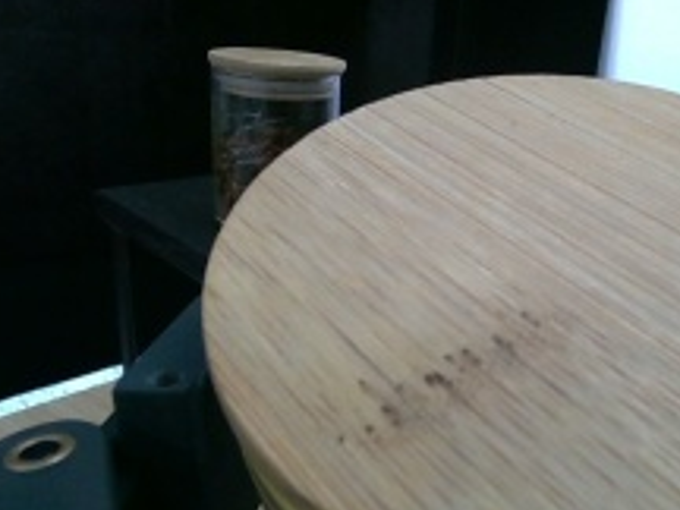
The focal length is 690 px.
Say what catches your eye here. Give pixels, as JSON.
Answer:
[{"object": "lid", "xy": [580, 341]}]

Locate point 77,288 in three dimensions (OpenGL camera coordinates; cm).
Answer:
(-47.9, -6.3, -138.2)

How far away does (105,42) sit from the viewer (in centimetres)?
126.2

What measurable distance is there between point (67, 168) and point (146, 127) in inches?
6.12

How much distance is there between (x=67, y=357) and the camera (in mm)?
1414

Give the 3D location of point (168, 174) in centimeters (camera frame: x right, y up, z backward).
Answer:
(-32.5, 15.6, -142.0)

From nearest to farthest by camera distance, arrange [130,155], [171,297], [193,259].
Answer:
[193,259], [130,155], [171,297]

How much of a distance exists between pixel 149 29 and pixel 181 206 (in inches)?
39.50

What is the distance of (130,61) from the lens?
1.299 meters

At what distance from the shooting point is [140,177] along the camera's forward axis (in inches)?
54.61

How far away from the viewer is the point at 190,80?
1.375 m

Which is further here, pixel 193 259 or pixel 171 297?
pixel 171 297

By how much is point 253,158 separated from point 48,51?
100.9 cm

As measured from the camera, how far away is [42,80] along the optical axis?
1.230m

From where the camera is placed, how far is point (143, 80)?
132.3cm

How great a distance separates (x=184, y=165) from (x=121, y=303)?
41.10 inches

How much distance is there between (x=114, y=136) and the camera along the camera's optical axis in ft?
4.369

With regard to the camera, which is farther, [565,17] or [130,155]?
[565,17]
